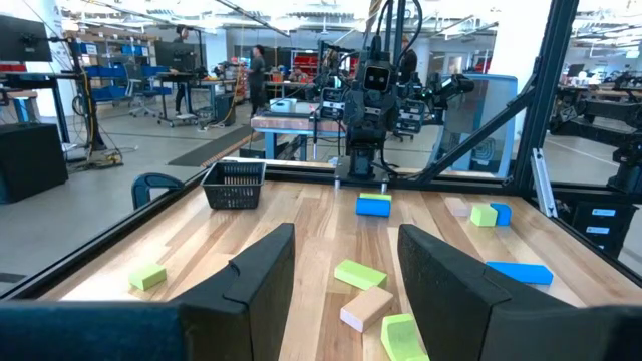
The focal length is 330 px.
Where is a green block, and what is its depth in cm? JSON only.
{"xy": [355, 274], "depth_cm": 41.8}
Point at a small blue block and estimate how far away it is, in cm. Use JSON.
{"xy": [529, 274], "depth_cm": 42.3}
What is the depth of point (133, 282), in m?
0.390
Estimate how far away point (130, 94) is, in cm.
427.9
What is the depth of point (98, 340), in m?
0.035
